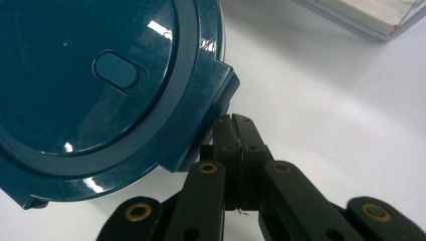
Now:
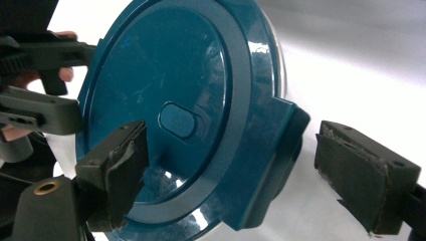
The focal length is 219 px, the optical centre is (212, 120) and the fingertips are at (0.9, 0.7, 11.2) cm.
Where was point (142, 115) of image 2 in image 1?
[69, 60]
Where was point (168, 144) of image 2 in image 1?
[103, 93]
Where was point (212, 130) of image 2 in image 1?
[155, 83]
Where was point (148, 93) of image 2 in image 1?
[80, 38]
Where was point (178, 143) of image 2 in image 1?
[115, 92]
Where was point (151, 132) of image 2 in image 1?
[80, 78]
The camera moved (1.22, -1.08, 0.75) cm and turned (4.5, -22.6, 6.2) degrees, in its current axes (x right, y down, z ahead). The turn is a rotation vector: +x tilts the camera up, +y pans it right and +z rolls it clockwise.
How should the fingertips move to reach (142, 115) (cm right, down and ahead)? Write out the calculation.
In image 1: (69, 60)
Lens distortion: small
With the camera's turn undone = (69, 60) rotated by (-4.5, 22.6, -6.2) degrees = (169, 95)
Disparity in x = 169 - 142 = 27 px
Pixels from centre = 169 - 212 = -43 px
Depth = (focal length · move right - pixels from centre · move ahead) / disparity = (219 · 1.22 - (-43) · 0.75) / 27 = (267.18 - (-32.25)) / 27 = 299.43 / 27 = 11.1 cm
Right of the camera = (x - centre x) · depth / focal length = (142 - 212) · 11.1 / 219 = -3.5 cm
Down from the camera = (y - centre y) · depth / focal length = (115 - 120) · 11.1 / 219 = -0.3 cm
From the fingertips = (right, down, depth) - fingertips = (-3.5, -0.3, 11.1) - (0.9, 0.7, 11.2) = (-4.4, -1.0, -0.1) cm
Between the fingers? maybe
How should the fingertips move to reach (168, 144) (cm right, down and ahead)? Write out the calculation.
In image 1: (103, 93)
Lens distortion: small
With the camera's turn undone = (103, 93) rotated by (-4.5, 22.6, -6.2) degrees = (196, 119)
Disparity in x = 196 - 168 = 28 px
Pixels from centre = 196 - 212 = -16 px
Depth = (focal length · move right - pixels from centre · move ahead) / disparity = (219 · 1.22 - (-16) · 0.75) / 28 = (267.18 - (-12)) / 28 = 279.18 / 28 = 10.0 cm
Right of the camera = (x - centre x) · depth / focal length = (168 - 212) · 10.0 / 219 = -2.0 cm
Down from the camera = (y - centre y) · depth / focal length = (144 - 120) · 10.0 / 219 = 1.1 cm
From the fingertips = (right, down, depth) - fingertips = (-2.0, 1.1, 10.0) - (0.9, 0.7, 11.2) = (-2.9, 0.4, -1.2) cm
Between the fingers? maybe
